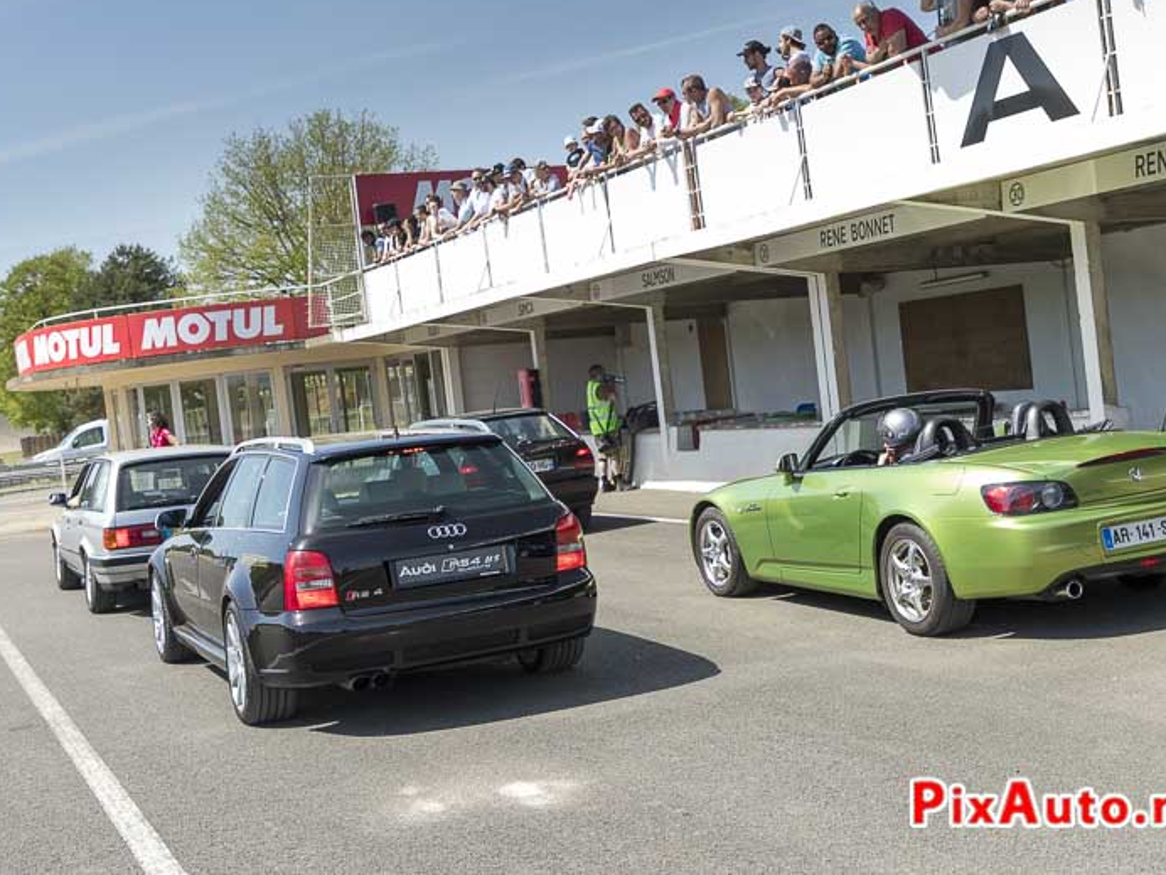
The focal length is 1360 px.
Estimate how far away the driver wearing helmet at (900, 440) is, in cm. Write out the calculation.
Endpoints: (895, 408), (895, 463)
Actual size ≈ 35.1 cm
Size in the image = 463 - 408 = 55 px
Distance = focal length × actual size / size in the image = 1360 × 35.1 / 55 = 867.9 cm
